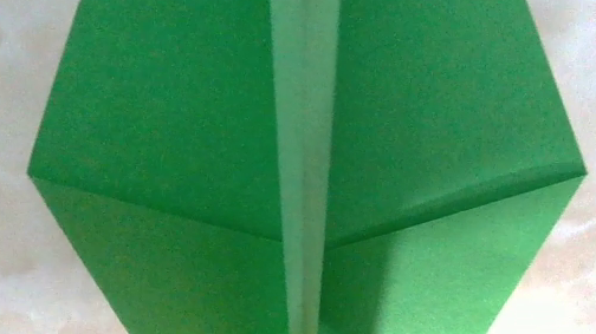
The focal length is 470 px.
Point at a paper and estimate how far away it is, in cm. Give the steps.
Pixel: (173, 138)
Endpoints: (36, 146), (576, 146)
Apparent span = 576 − 36 = 540 px
Real span ≈ 9.9 cm
Depth = focal length × real span ÷ apparent span = 470 × 9.9 ÷ 540 = 8.6 cm
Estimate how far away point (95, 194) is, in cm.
8.5
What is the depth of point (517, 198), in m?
0.083
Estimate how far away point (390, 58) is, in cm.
8.1
